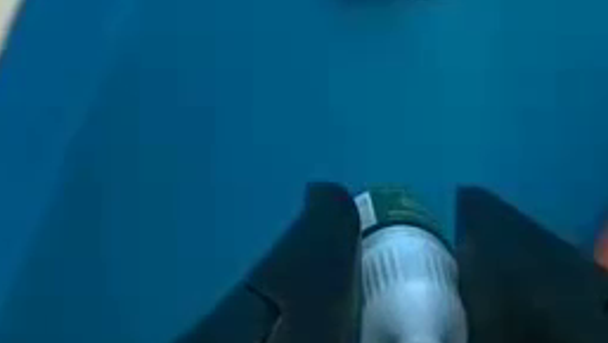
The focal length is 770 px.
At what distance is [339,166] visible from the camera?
0.613 ft

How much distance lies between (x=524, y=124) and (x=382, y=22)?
0.045 meters

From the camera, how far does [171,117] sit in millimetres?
178

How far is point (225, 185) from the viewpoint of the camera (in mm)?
184

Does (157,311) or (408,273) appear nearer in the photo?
(408,273)

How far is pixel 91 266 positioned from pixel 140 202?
1.9 centimetres

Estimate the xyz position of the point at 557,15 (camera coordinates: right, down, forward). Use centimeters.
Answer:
(6.3, -3.9, 18.5)

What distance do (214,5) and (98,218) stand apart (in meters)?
0.056

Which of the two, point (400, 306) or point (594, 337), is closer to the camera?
point (594, 337)

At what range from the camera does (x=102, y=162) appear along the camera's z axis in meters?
0.178

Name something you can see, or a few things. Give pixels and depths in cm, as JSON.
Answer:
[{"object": "white cap", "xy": [405, 327], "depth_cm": 9.4}]

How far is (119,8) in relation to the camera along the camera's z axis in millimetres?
170

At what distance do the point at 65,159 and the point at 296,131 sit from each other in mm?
53

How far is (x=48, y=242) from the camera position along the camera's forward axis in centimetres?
18.0

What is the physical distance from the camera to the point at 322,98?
0.597ft

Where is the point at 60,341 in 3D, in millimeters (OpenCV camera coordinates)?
(-57, 39, 187)

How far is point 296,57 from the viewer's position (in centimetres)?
17.9

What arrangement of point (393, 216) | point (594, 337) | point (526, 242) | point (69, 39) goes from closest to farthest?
point (594, 337) → point (526, 242) → point (393, 216) → point (69, 39)
